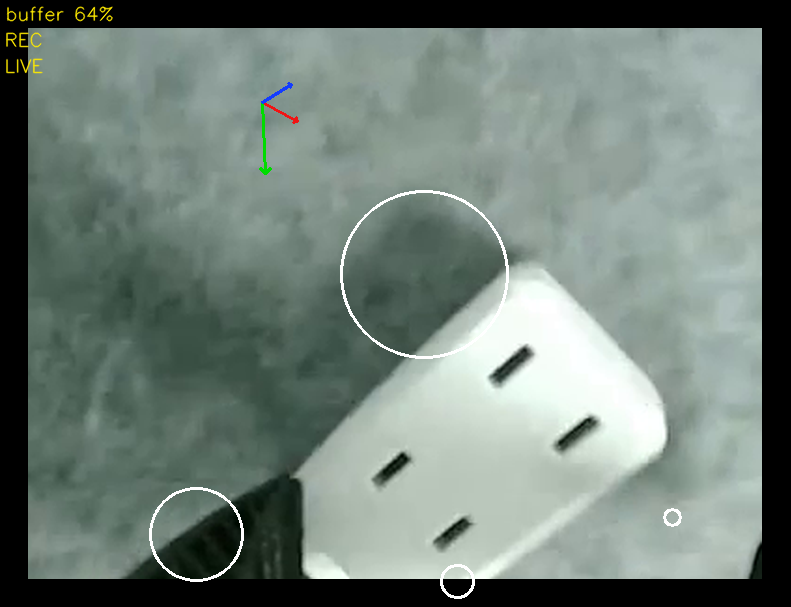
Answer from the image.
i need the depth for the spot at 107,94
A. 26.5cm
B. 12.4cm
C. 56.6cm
B. 12.4cm
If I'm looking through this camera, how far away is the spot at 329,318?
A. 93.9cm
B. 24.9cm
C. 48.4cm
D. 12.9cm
D. 12.9cm
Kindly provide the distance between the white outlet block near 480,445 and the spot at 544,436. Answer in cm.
0.9cm
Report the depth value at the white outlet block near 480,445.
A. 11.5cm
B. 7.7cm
A. 11.5cm
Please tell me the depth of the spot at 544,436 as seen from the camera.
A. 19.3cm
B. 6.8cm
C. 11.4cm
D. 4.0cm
C. 11.4cm
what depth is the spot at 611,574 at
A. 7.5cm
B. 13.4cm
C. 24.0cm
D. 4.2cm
B. 13.4cm
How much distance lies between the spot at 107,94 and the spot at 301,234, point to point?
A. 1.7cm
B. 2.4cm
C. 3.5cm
C. 3.5cm
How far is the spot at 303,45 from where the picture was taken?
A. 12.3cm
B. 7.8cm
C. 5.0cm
A. 12.3cm
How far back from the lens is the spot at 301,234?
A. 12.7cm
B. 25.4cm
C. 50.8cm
A. 12.7cm
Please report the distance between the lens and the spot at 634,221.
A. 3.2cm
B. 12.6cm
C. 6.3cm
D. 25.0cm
B. 12.6cm
